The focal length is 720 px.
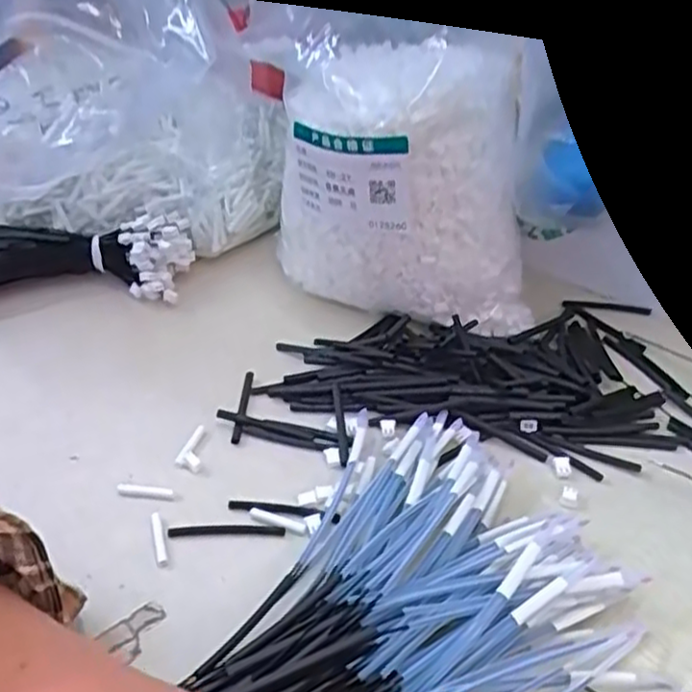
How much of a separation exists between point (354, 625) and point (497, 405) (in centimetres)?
14.5

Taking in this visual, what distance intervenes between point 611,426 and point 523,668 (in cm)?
14.2

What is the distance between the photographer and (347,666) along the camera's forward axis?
0.771ft

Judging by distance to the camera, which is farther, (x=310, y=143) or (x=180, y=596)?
(x=310, y=143)

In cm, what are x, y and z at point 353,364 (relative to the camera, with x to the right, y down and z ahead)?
(0.4, 1.0, 37.8)

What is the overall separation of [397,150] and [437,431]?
0.136 metres

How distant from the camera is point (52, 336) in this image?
0.445 m

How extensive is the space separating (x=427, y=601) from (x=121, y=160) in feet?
1.174

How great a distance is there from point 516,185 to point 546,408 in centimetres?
11.6

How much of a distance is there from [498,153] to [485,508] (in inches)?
6.98

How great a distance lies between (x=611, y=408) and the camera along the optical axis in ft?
1.160

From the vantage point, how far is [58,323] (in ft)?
1.439

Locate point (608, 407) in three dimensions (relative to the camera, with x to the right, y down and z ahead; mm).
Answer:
(128, 30, 354)

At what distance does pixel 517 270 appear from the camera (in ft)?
1.345

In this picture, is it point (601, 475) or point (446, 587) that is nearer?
point (446, 587)

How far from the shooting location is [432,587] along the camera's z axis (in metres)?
0.262

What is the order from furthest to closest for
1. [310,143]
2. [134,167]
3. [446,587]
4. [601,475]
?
[134,167]
[310,143]
[601,475]
[446,587]

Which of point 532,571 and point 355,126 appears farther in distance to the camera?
point 355,126

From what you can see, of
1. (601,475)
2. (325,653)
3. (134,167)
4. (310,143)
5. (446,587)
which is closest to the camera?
(325,653)

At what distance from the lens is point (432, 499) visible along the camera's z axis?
302mm

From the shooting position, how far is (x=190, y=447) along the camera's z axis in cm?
34.7

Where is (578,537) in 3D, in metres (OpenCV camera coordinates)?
(0.096, 0.079, 0.300)

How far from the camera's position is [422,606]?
254 mm
